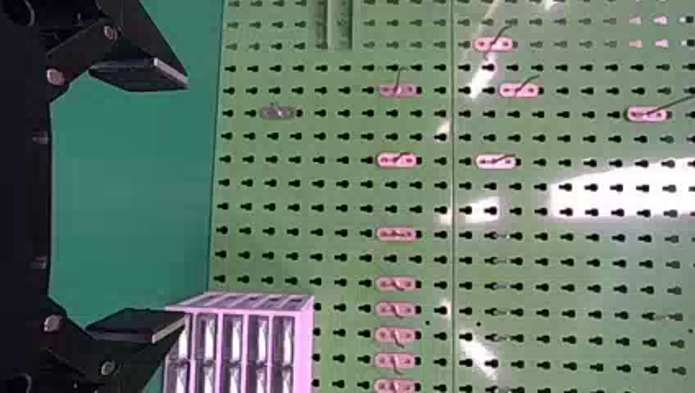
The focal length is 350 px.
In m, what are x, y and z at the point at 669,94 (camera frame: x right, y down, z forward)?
(0.666, -0.216, 0.724)

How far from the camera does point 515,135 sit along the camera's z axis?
718mm

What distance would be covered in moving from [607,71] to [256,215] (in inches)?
30.68

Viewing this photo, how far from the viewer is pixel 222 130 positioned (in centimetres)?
74.9

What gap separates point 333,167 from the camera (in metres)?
0.732

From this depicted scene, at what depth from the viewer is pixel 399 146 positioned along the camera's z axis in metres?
0.730

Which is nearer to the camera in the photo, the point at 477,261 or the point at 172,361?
the point at 172,361

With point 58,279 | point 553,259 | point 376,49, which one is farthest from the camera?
point 376,49

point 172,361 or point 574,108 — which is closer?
point 172,361

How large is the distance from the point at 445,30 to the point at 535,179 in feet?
1.189

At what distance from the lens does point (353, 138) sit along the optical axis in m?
0.735

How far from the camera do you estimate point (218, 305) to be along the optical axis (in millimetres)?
597

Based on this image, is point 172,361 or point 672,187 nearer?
point 172,361

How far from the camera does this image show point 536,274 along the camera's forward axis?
27.29 inches

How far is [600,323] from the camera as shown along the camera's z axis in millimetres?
679

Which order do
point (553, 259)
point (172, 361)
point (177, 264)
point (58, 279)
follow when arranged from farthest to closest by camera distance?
1. point (553, 259)
2. point (177, 264)
3. point (172, 361)
4. point (58, 279)

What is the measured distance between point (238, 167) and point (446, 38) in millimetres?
516

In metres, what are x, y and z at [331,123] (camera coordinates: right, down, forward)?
(-0.030, -0.158, 0.740)

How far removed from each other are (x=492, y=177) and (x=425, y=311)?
0.302 meters

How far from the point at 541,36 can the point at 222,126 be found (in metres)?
0.697

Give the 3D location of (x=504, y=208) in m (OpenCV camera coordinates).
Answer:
(0.316, 0.020, 0.707)

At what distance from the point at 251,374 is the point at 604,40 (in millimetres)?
929

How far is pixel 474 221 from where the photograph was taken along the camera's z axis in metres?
0.708
